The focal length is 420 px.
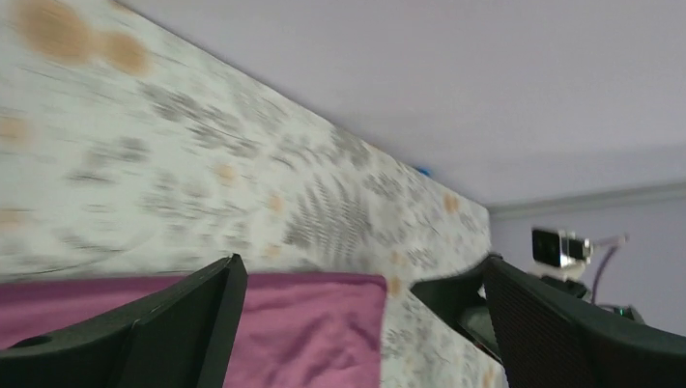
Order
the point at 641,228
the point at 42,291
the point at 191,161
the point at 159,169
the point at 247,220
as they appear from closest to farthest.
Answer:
the point at 42,291
the point at 159,169
the point at 191,161
the point at 247,220
the point at 641,228

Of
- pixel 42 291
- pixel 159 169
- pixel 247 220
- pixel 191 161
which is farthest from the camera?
pixel 247 220

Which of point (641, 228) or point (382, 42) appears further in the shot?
point (641, 228)

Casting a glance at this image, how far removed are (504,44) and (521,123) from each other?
7.28 inches

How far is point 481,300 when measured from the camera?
446 millimetres

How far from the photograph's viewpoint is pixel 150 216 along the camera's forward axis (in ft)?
0.913

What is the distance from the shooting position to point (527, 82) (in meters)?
0.392

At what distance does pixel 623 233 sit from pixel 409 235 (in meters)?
0.543

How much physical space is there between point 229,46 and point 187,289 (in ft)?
0.892

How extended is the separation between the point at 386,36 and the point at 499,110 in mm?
194

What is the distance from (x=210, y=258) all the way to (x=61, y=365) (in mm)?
255

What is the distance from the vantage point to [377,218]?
52.2 centimetres

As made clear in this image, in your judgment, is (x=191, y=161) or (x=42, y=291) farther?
(x=191, y=161)

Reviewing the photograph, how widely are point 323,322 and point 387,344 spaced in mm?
131

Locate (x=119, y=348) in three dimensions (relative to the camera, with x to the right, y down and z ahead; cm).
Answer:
(-4.1, 2.8, 7.6)

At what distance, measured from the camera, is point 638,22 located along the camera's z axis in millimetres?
302

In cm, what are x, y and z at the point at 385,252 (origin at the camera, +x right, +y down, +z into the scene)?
(5.5, 7.5, 52.7)

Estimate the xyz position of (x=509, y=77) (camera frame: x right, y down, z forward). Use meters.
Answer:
(0.156, -0.109, 0.384)

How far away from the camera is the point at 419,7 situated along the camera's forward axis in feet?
0.946

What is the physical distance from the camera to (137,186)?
0.904 feet

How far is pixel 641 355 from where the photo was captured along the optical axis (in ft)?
0.194

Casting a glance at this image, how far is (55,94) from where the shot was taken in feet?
0.805

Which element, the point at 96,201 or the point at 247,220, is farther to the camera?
the point at 247,220
